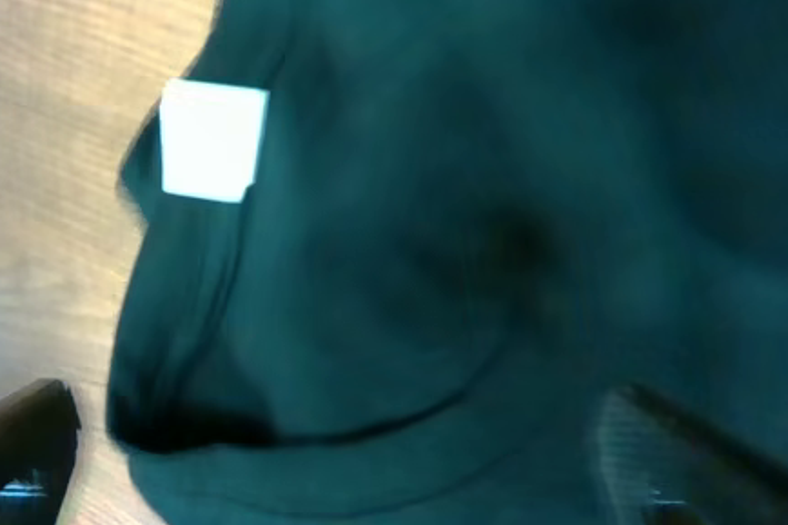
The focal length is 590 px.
<question>what's the forward distance to the black fabric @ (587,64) from the fingertips along the approach axis
Measure in m.</question>
<answer>0.100 metres</answer>
<question>Tell me how to nudge the arm so it's aiming right at the black fabric. Measure in m.</question>
<answer>right 0.072 metres, up 0.035 metres</answer>
